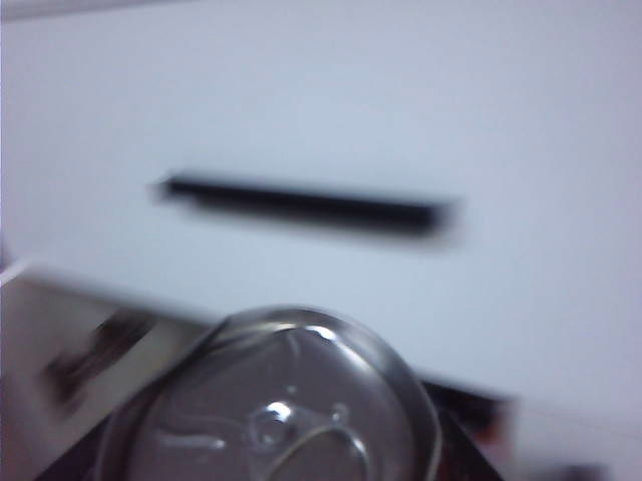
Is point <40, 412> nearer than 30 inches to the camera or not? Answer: yes
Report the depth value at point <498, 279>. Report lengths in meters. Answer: It's about 0.185 meters away.
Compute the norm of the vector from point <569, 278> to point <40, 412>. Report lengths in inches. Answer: Straight line: 17.0 inches.
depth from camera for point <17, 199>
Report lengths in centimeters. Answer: Approximately 32.4 centimeters.
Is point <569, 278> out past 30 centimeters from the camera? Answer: no
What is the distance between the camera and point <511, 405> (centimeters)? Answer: It's roughly 21.2 centimeters from the lens.
